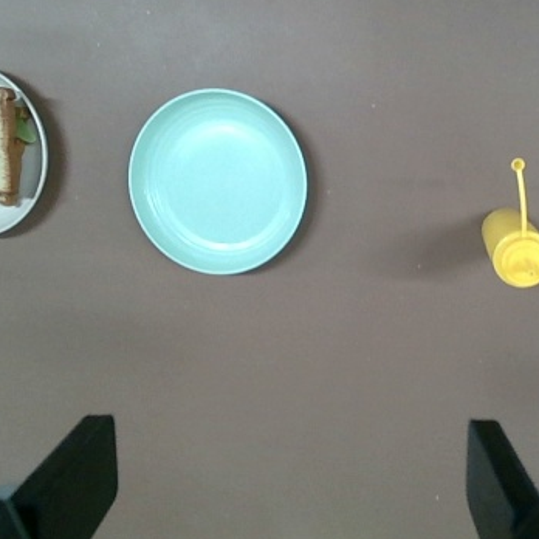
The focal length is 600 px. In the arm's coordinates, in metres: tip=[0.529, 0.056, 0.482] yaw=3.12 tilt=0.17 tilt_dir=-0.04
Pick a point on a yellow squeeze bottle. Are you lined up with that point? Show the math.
Yellow squeeze bottle: pixel (521, 254)
Where the gripper would land: (398, 219)
Error right in the picture ≈ 0.106 m
Error up in the picture ≈ -0.010 m
Picture right, in the arm's axes = (cos(yaw), sin(yaw)) = (cos(3.12), sin(3.12)) = (-1.000, 0.022)
Picture up, in the arm's axes = (-sin(yaw), cos(yaw)) = (-0.022, -1.000)
Move = error right × picture right + error up × picture up = 0.106 × (-1.000, 0.022) + (-0.010) × (-0.022, -1.000) = (-0.106, 0.012) m
Goal = tip + move = (0.529, 0.056) + (-0.106, 0.012) = (0.423, 0.068) m
Distance to move = √((-0.106)² + 0.012²) = 0.107 m
Lined up (within 0.02 m)? 0.107 ≥ 0.02, so no
